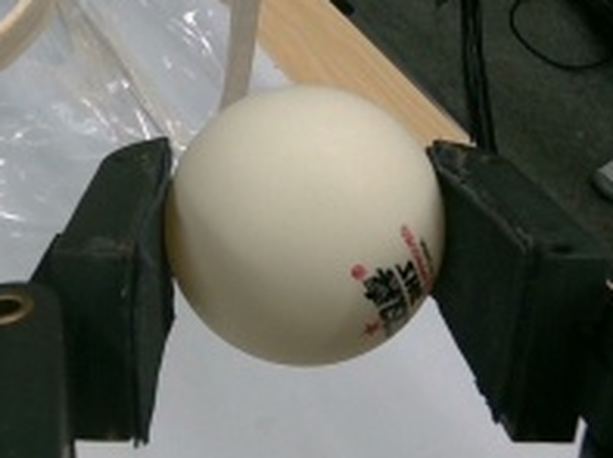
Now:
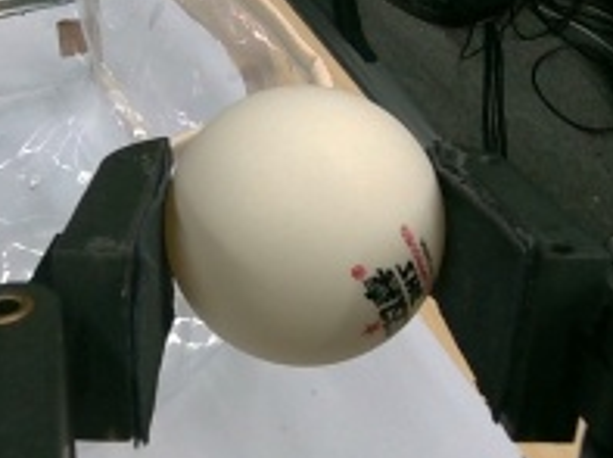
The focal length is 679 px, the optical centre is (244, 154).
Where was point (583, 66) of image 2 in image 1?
[560, 8]
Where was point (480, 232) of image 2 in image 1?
on the gripper
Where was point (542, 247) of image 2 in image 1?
on the gripper
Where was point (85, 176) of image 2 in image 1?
[42, 71]
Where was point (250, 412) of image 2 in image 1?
hidden
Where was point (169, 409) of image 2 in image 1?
hidden
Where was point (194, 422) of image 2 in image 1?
hidden
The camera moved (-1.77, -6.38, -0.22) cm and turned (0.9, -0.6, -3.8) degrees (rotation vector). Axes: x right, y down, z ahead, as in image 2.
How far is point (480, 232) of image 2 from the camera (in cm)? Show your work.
Same point in image 1: it moves with the camera, so can't triangulate
Estimated depth ≈ 8.0 cm
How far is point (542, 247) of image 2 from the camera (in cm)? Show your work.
Same point in image 1: it moves with the camera, so can't triangulate
Estimated depth ≈ 7.0 cm
